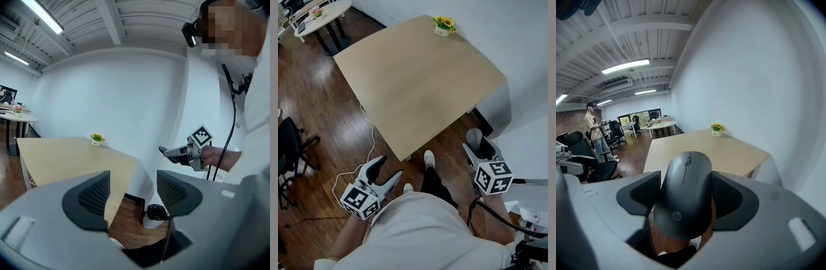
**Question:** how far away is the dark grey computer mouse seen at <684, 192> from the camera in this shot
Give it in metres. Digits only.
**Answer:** 0.07

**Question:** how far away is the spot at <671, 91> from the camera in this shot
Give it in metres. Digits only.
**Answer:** 4.38

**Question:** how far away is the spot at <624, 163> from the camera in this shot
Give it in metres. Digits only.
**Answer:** 1.71

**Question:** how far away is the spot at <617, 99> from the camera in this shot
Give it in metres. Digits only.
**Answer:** 4.01

